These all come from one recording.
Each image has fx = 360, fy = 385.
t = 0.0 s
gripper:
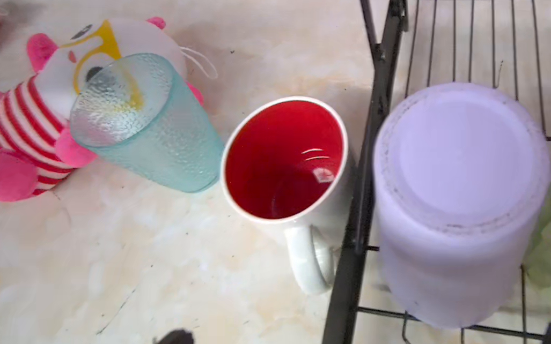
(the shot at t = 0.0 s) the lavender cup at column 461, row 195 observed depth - 11.0 centimetres.
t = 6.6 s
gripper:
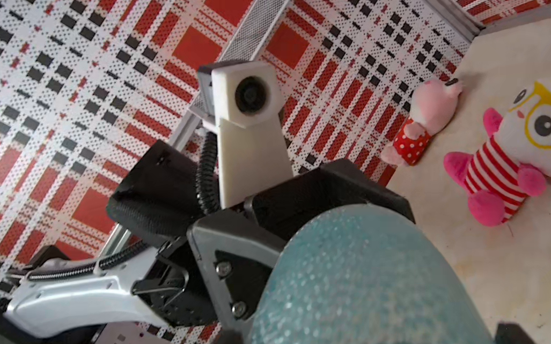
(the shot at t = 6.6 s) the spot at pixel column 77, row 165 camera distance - 81.7 centimetres.
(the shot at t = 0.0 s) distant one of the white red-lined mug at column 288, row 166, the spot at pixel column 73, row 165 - The spot at pixel column 73, row 165.
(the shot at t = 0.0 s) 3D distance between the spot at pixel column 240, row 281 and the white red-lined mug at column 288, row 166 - 9.1 centimetres.
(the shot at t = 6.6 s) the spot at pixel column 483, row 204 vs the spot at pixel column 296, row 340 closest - The spot at pixel column 296, row 340.
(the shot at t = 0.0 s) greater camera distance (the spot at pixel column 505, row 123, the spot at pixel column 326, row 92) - The spot at pixel column 326, row 92.
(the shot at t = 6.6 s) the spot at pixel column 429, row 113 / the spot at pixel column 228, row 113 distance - 53.3 centimetres.
